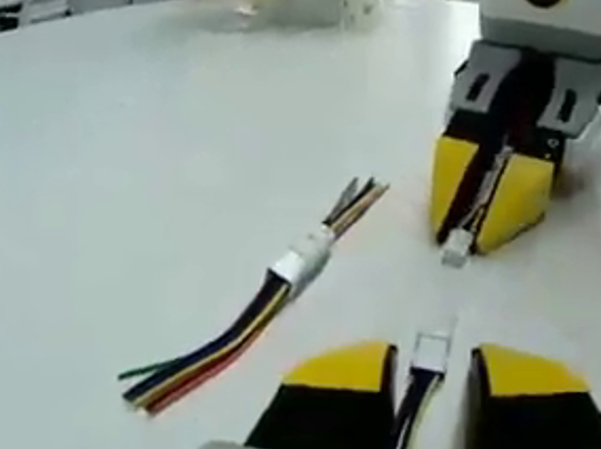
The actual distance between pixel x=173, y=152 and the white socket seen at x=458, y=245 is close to 177 mm.
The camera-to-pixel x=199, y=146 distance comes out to 273 mm.
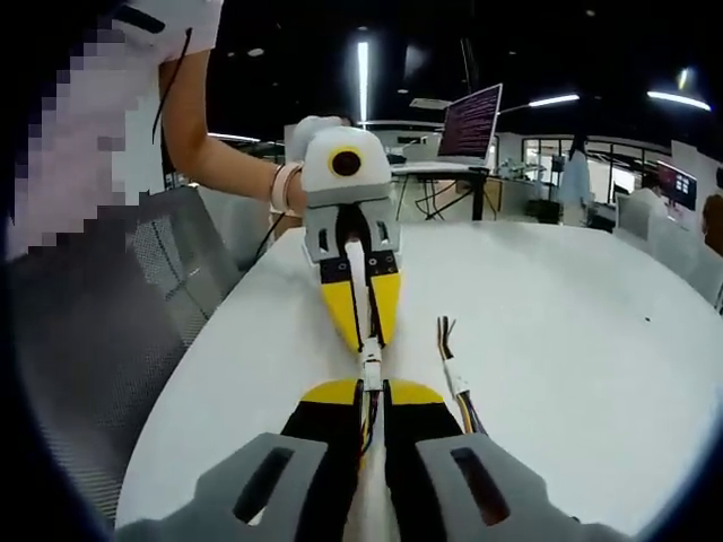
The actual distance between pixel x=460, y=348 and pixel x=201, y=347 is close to 250 mm.
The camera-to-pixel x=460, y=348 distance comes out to 192 mm.
